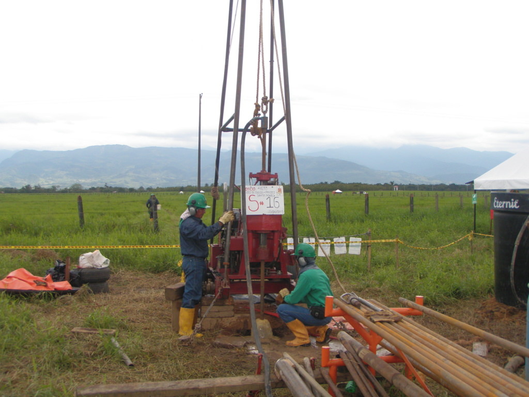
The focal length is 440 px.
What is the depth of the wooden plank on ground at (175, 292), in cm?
539.5
